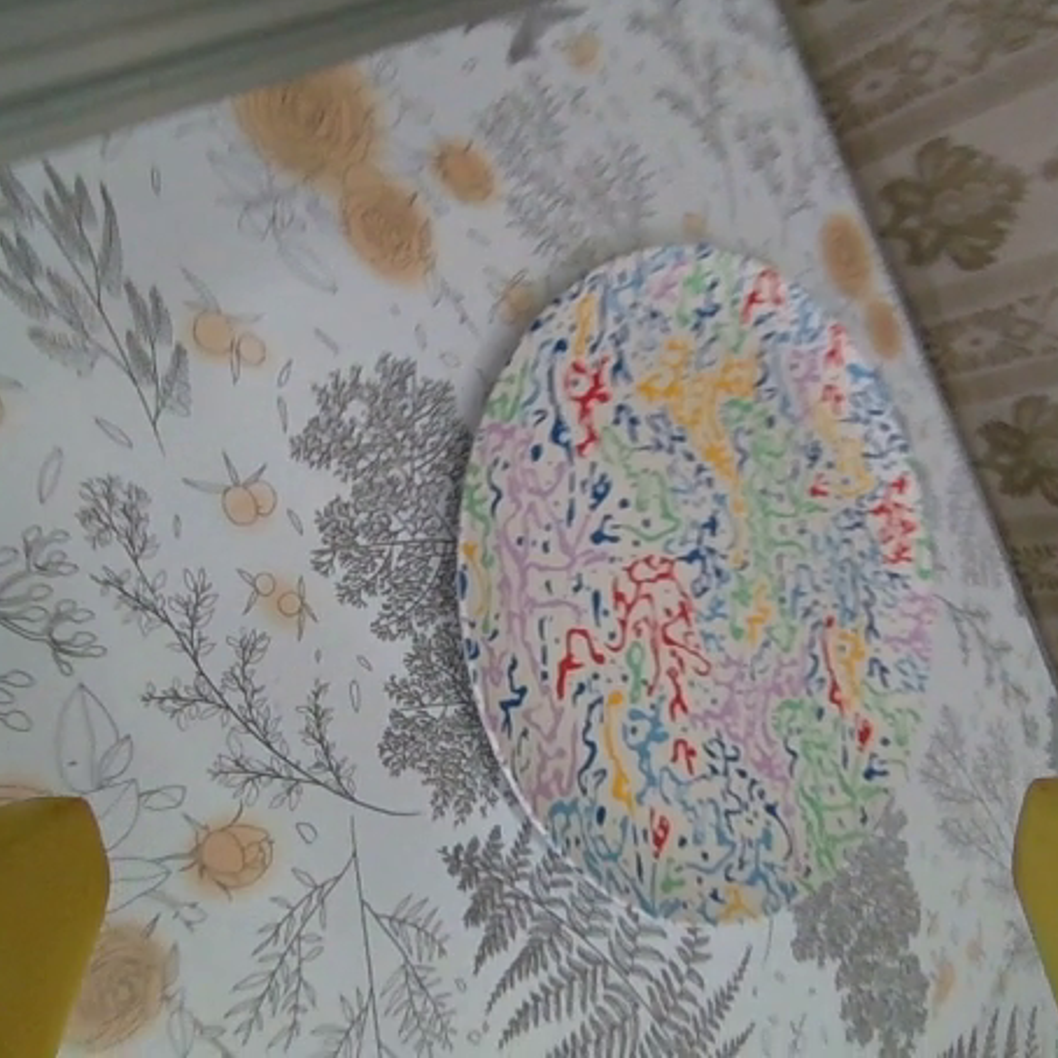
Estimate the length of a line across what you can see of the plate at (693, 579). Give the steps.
Real span ~ 24.7 cm
Opposite edges: (696, 248), (696, 921)
Span in the image = 921 - 248 = 673 px
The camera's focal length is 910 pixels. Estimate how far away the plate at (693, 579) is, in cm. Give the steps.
Depth = focal length * real span / span in the image = 910 * 24.7 / 673 = 33.4 cm
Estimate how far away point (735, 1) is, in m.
0.402
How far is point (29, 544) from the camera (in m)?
0.218
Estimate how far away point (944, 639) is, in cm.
44.4
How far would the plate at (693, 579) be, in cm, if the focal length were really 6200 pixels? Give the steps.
Depth = focal length * real span / span in the image = 6200 * 24.7 / 673 = 227.5 cm
